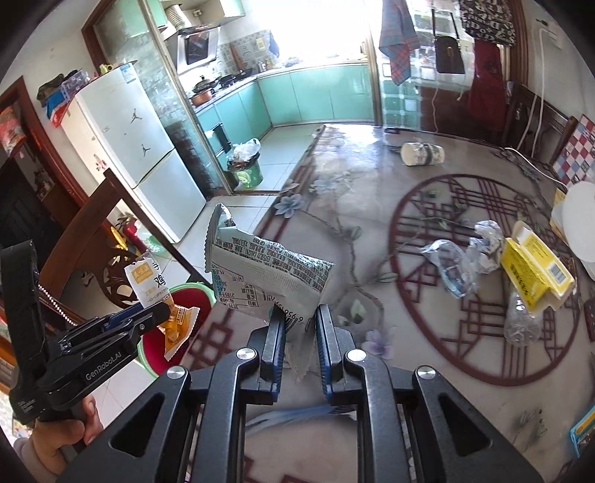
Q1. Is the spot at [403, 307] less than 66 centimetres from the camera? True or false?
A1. True

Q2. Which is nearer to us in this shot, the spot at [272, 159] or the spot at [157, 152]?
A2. The spot at [157, 152]

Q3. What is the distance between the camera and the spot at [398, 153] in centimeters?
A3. Approx. 48 centimetres

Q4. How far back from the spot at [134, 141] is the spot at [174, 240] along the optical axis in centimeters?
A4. Approx. 56 centimetres

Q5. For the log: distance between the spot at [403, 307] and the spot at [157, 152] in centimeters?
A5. Approx. 175 centimetres

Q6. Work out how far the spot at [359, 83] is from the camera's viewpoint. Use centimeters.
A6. Approx. 191 centimetres

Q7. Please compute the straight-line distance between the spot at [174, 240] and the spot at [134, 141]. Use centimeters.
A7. Approx. 86 centimetres

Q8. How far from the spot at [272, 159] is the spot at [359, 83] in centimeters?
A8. Approx. 129 centimetres

